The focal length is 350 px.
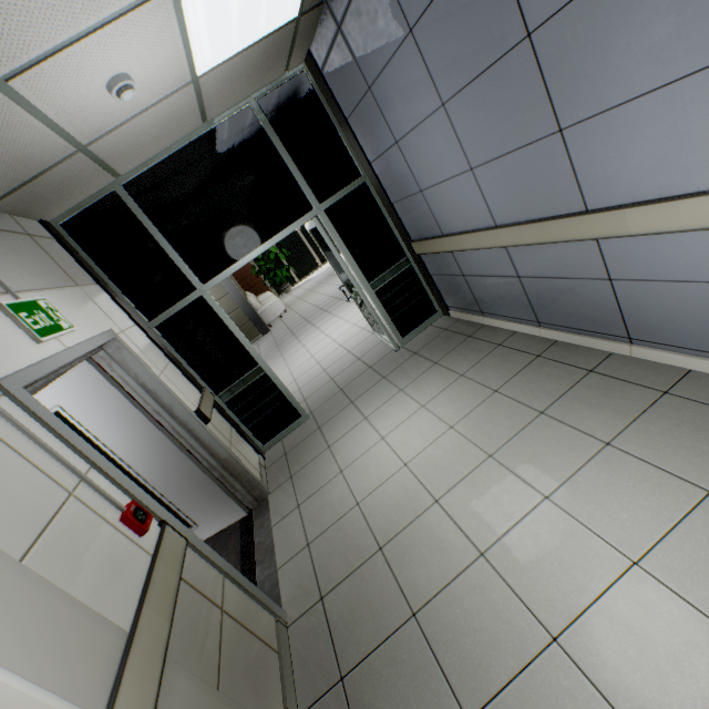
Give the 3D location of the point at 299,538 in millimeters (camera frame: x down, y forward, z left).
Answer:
(1526, 2934, 454)

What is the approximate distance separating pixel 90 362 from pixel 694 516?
13.1 ft

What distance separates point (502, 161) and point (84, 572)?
3.17m

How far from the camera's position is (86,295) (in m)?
3.09

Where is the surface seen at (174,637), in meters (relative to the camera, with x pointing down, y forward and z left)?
(1.23, 1.54, 0.78)

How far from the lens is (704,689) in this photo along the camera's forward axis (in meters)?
1.23

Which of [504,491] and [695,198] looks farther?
[504,491]

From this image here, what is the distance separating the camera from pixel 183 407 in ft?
10.7

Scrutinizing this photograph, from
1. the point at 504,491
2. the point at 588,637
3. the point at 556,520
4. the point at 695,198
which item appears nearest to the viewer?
the point at 588,637

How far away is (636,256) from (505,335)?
5.36ft

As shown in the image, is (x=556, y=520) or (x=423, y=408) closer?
(x=556, y=520)

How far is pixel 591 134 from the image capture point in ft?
6.07

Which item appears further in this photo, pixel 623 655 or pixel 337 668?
pixel 337 668

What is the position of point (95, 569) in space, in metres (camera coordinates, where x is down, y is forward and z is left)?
(0.87, 1.43, 1.04)

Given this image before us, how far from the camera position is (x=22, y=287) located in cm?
230

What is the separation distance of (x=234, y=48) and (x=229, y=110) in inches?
39.4

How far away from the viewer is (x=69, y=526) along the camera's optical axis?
145 cm

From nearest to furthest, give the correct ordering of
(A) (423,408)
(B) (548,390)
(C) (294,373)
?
(B) (548,390)
(A) (423,408)
(C) (294,373)

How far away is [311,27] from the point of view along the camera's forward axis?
3150 millimetres

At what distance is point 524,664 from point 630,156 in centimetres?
242

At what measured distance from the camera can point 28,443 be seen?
1544 mm

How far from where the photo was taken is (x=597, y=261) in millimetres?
2305

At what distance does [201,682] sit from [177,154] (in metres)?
4.16
